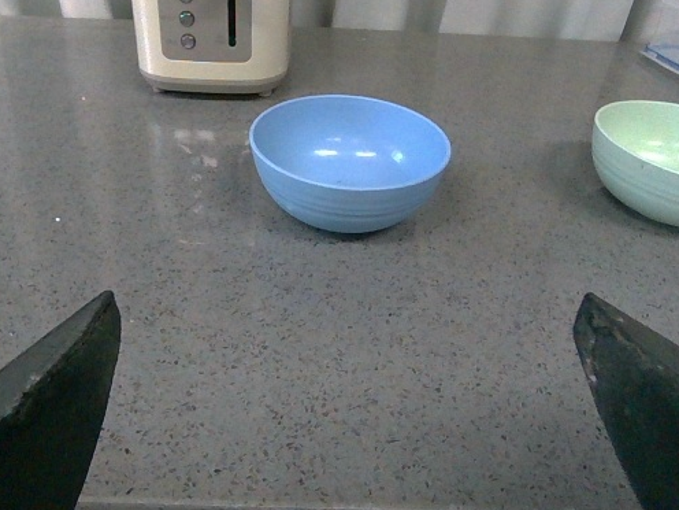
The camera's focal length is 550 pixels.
| the blue bowl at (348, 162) fingertip range | 337 millimeters |
